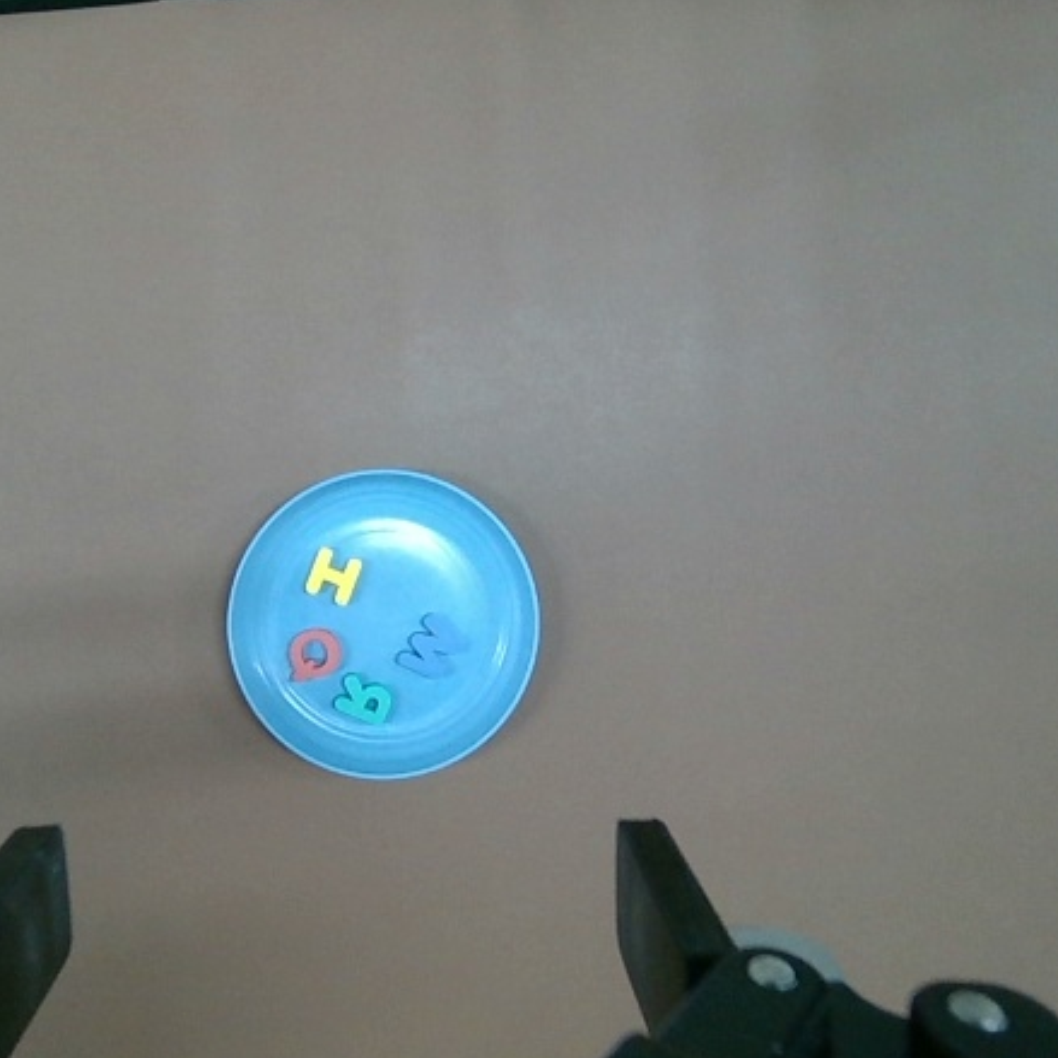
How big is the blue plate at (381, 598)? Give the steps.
Real span ≈ 19.7 cm
Opposite edges: (227, 624), (538, 624)
Span in pixels = 538 - 227 = 311 px
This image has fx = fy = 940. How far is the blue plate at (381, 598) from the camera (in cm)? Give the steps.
Distance from the camera = focal length × real span / span in pixels = 940 × 19.7 / 311 = 59.5 cm
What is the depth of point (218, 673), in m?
0.61
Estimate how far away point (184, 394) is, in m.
0.61
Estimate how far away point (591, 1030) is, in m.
0.62
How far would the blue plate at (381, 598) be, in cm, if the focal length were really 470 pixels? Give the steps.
Distance from the camera = focal length × real span / span in pixels = 470 × 19.7 / 311 = 29.8 cm
